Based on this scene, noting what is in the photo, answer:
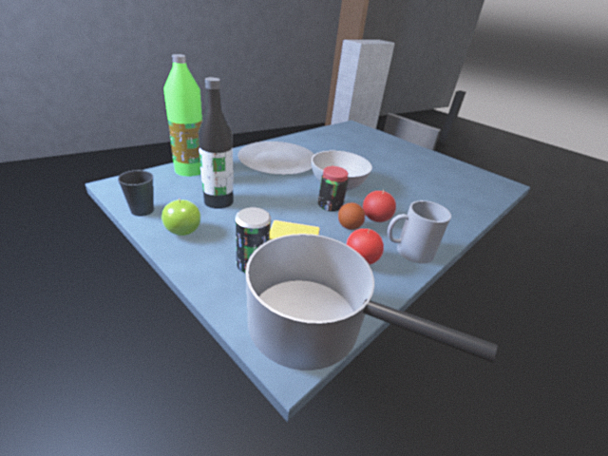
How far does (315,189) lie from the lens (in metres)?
0.996

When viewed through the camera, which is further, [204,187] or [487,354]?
[204,187]

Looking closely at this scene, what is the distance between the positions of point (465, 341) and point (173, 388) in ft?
3.664

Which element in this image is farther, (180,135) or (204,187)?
(180,135)

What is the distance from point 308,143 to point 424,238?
0.704 meters

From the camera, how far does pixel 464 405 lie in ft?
4.140

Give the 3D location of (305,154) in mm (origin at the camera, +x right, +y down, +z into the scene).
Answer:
(5, -255, 1173)

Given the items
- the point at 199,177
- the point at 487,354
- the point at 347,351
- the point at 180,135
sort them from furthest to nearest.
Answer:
the point at 199,177 > the point at 180,135 > the point at 347,351 > the point at 487,354

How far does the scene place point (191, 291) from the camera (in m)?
0.625

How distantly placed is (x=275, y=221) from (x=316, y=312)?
25.6cm

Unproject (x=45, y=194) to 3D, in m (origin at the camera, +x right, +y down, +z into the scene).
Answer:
(-1.624, -0.212, 2.124)

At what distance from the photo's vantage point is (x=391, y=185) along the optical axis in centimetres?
106.6

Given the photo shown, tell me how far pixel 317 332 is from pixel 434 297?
55.90 inches

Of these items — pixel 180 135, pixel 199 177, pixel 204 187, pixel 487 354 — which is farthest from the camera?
pixel 199 177

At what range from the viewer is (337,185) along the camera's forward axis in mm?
851

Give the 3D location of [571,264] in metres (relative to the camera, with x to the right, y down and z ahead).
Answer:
(1.631, 0.223, 2.065)

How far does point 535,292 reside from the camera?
1.824 meters

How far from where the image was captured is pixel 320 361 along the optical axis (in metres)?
0.508

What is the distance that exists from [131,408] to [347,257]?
101.0cm

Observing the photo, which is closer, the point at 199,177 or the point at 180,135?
the point at 180,135

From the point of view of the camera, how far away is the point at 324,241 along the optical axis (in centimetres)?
61.3

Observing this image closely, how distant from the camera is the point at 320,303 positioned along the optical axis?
0.627 m

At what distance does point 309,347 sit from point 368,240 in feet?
0.930
